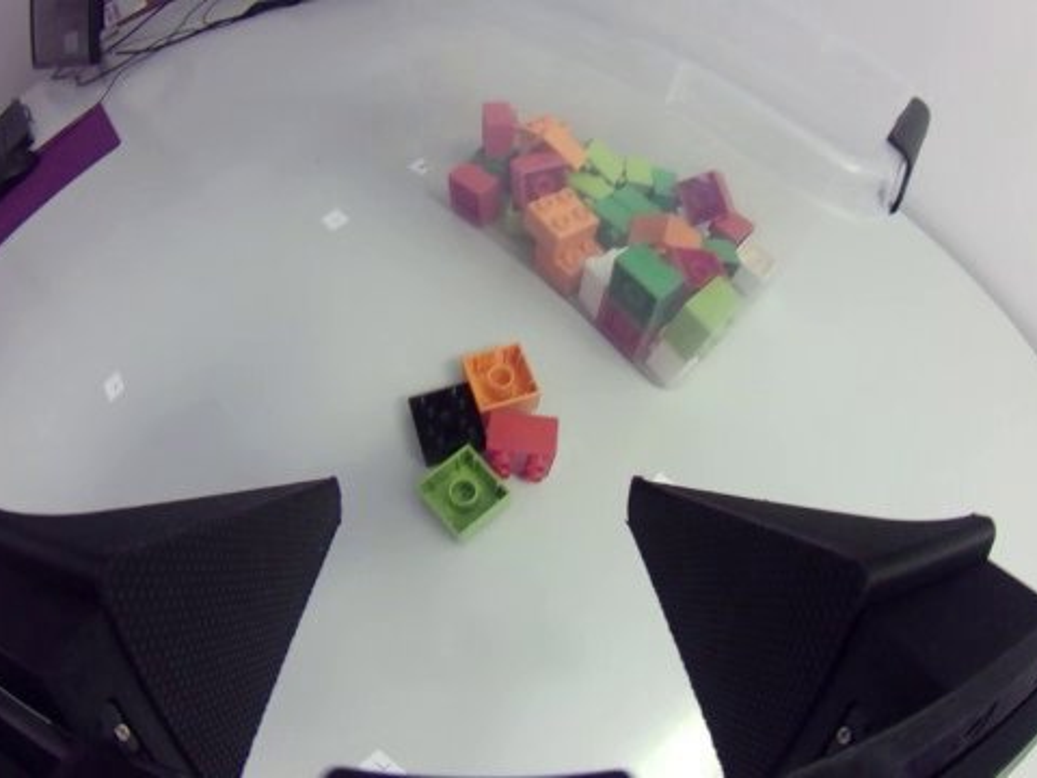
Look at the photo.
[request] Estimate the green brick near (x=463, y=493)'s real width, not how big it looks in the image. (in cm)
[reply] 3.1 cm
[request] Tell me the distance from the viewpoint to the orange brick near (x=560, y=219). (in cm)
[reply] 23.3 cm
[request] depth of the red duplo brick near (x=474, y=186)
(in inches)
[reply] 11.1 in
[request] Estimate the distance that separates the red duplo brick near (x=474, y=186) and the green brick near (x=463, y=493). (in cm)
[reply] 17.7 cm
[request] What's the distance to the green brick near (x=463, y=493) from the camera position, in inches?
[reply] 8.8 in
